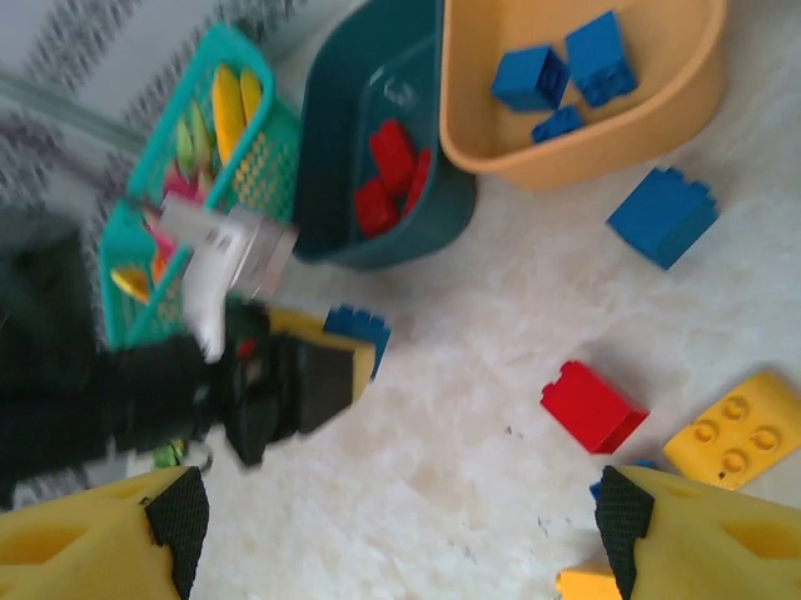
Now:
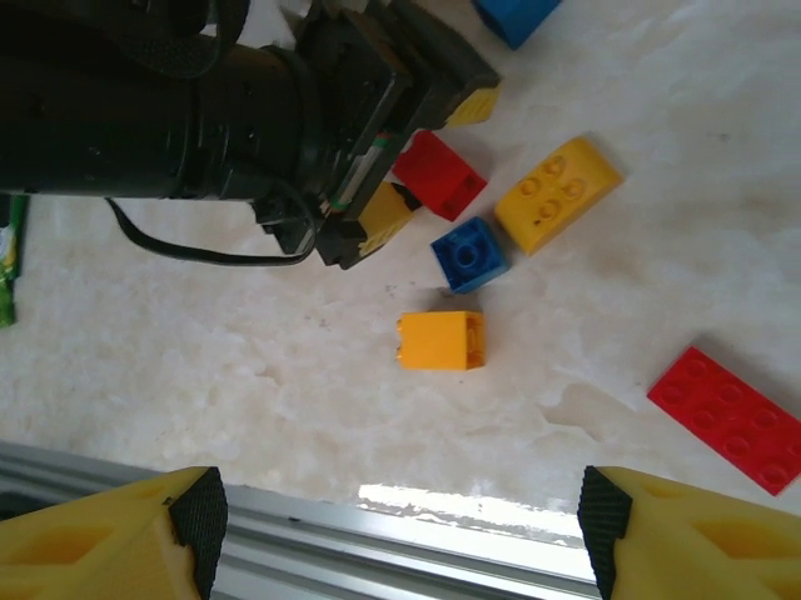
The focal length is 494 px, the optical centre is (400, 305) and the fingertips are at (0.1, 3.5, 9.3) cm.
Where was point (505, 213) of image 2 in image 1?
[677, 456]
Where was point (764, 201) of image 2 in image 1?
out of view
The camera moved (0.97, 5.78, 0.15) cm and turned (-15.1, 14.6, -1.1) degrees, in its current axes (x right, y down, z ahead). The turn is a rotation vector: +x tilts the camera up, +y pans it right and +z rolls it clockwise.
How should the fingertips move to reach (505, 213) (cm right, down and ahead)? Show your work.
Same point in image 1: (677, 456)
Lens distortion: small
Without the rotation = (677, 456) rotated by (15.1, -14.6, 1.1) degrees = (520, 317)
Parallax in y = 317 − 213 = 104 px
Pixels from centre = 317 − 305 = 12 px
Depth = (focal length × move down − pixels from centre × move ahead) / parallax = (494 × 5.78 − 12 × 0.15) / 104 = (2855.32 − 1.8) / 104 = 2853.52 / 104 = 27.4 cm
Right of the camera = (x − centre x) × depth / focal length = (505 − 400) × 27.4 / 494 = 5.8 cm
Down from the camera = (y − centre y) × depth / focal length = (213 − 305) × 27.4 / 494 = -5.1 cm
From the fingertips = (right, down, depth) − fingertips = (5.8, -5.1, 27.4) − (0.1, 3.5, 9.3) = (5.7, -8.6, 18.1) cm
Would closing now pinch that exact spot? no
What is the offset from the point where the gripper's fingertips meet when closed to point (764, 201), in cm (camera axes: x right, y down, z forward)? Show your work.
Same point in image 1: out of view, so can't triangulate
Depth ≈ 22.8 cm
Right of the camera ≈ 17.0 cm
Down from the camera ≈ -4.9 cm
From the fingertips = (right, down, depth) − fingertips = (17.0, -4.9, 22.8) − (0.1, 3.5, 9.3) = (16.9, -8.4, 13.5) cm
Would closing now pinch that exact spot? no
